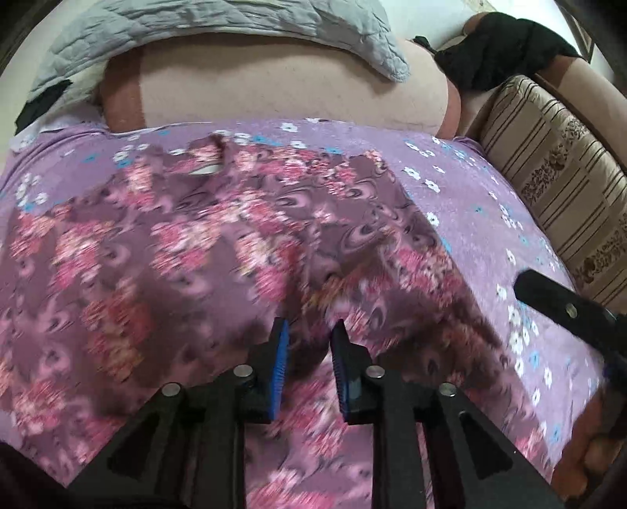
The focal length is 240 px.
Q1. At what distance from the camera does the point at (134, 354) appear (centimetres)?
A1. Depth: 11 cm.

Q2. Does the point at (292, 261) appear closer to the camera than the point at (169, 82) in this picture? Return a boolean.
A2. True

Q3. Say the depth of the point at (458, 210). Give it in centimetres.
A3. It's about 29 cm away.

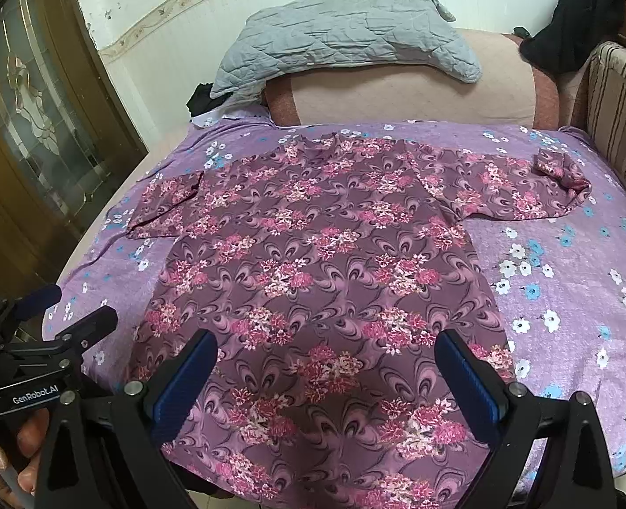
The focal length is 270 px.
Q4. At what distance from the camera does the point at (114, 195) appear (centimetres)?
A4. Depth: 74 cm.

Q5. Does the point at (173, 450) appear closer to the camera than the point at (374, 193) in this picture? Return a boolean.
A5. True

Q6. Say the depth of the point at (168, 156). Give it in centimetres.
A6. It's about 68 cm away.

